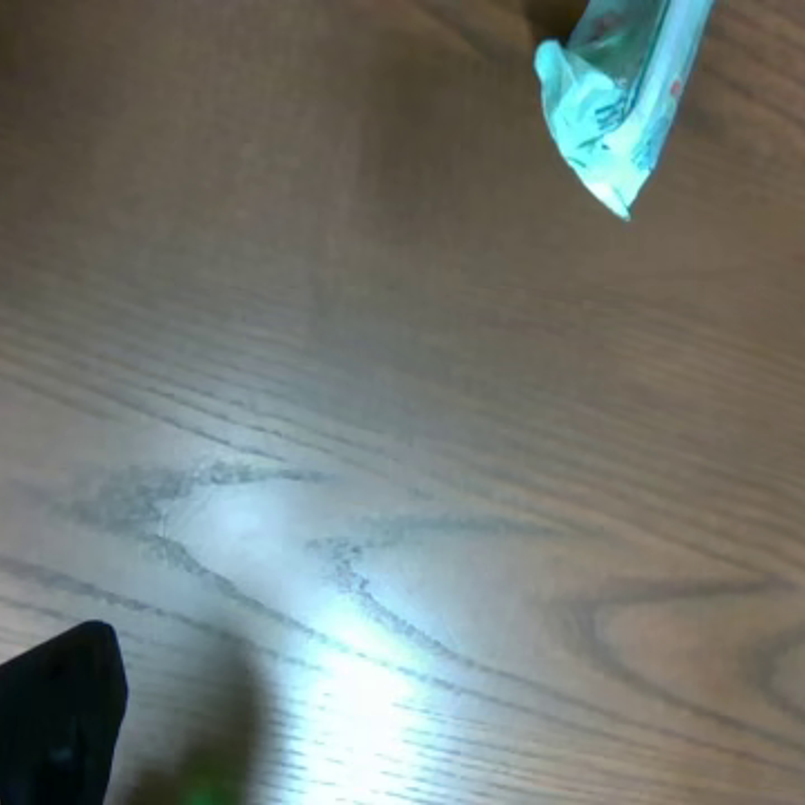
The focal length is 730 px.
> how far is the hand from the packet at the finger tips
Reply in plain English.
About 0.238 metres.
